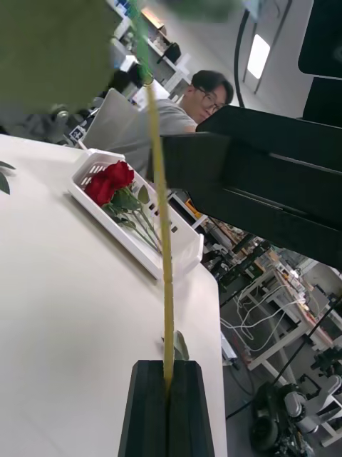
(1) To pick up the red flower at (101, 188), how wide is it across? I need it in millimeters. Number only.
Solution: 59
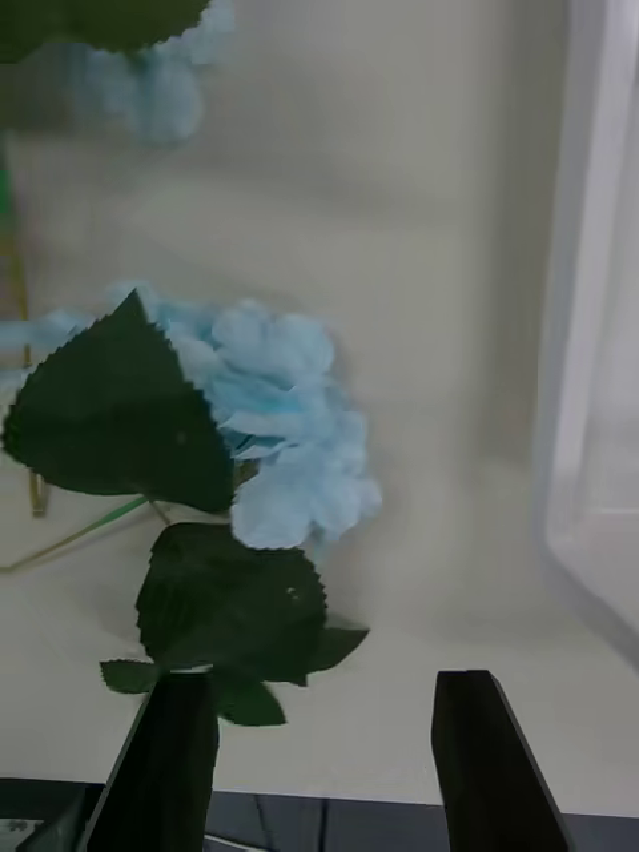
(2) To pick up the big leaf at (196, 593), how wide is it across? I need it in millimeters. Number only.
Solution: 85
